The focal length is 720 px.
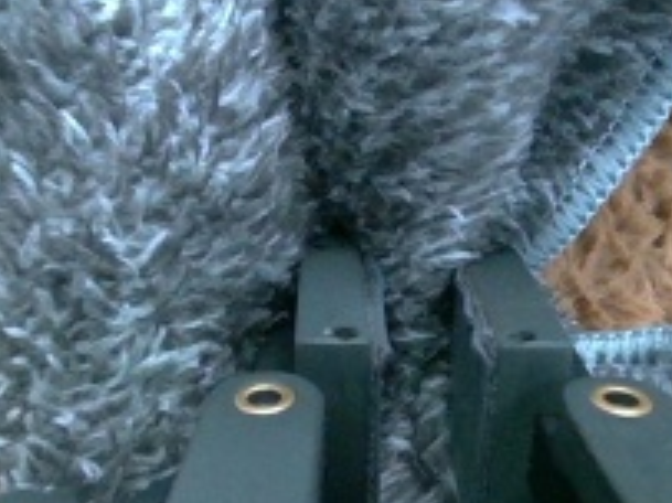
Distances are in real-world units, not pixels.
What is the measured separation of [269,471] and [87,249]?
0.05 m

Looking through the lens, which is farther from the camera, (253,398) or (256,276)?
(256,276)

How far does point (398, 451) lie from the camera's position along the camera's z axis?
0.10 metres

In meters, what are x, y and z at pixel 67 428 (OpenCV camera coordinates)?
(-0.035, 0.023, 0.093)

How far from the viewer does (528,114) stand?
10.1 centimetres

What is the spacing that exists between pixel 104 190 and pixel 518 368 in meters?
0.06

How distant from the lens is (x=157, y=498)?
7.3cm

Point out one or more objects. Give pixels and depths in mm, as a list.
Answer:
- grey garment (153, 157): 102 mm

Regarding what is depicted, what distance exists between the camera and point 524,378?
0.08m

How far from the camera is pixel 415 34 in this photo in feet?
0.34

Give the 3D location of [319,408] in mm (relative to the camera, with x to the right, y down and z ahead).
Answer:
(-2, 16, 73)

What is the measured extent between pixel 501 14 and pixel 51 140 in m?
0.06

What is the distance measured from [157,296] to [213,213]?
15 mm

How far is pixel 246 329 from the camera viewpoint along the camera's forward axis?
0.10 metres

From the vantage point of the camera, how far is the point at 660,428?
0.223 ft

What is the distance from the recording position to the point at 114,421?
0.311ft

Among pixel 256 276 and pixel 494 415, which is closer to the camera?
pixel 494 415
